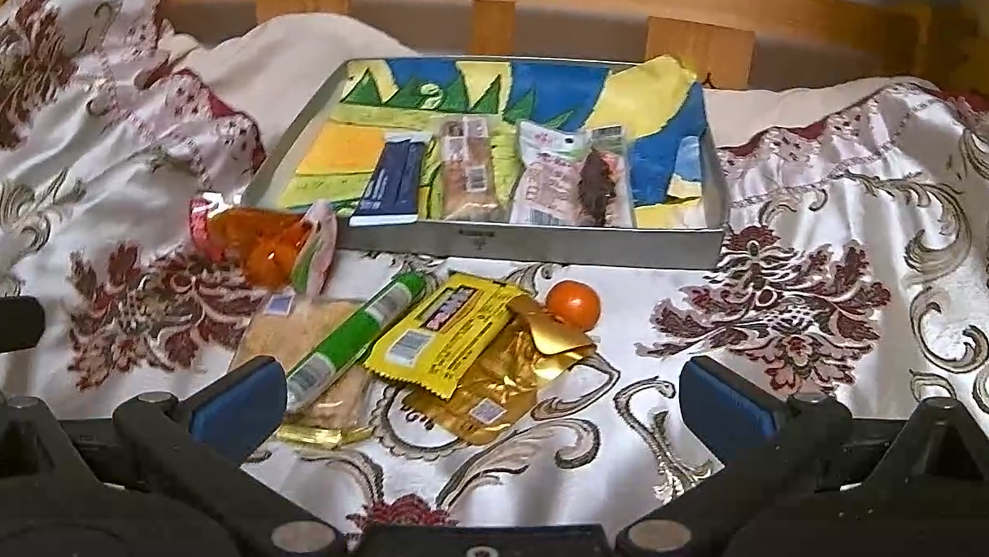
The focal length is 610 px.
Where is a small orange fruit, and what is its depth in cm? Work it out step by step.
Location: (574, 303)
Opposite edges: (548, 290), (599, 316)
Size in pixels = √((599 − 548)² + (316 − 290)²) = 57 px
Physical size ≈ 3.3 cm
Distance from the camera = focal length × physical size ÷ size in pixels = 610 × 3.3 ÷ 57 = 35.3 cm
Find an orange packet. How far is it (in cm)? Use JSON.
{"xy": [265, 244], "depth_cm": 37.6}
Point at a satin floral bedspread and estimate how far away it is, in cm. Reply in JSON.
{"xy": [843, 305], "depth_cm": 31.2}
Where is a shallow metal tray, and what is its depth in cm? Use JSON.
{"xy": [533, 242], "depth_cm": 39.4}
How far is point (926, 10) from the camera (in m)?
0.51
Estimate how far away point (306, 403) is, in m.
0.26
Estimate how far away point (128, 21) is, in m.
0.55
